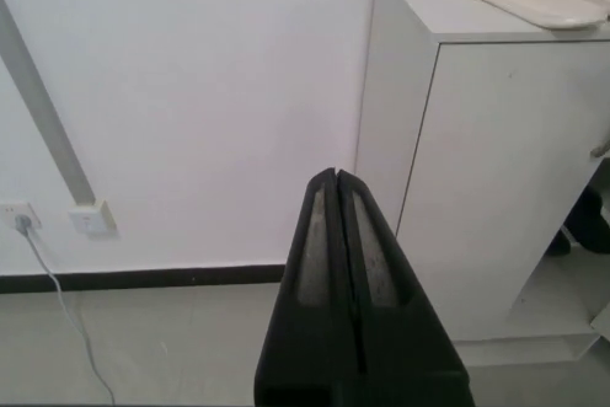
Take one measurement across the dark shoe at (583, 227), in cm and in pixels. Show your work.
True size ≈ 7.0 cm
Edge pixels: (571, 233), (604, 220)
Size in the image = √((604 − 571)² + (233 − 220)²) = 35 px
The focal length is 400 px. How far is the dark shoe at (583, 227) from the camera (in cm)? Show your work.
Distance = focal length × true size ÷ size in the image = 400 × 7.0 ÷ 35 = 80.0 cm
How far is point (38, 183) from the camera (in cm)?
87.2
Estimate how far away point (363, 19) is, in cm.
70.9
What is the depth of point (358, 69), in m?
0.768
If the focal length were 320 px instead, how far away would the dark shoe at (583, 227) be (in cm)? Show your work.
Distance = focal length × true size ÷ size in the image = 320 × 7.0 ÷ 35 = 64.0 cm
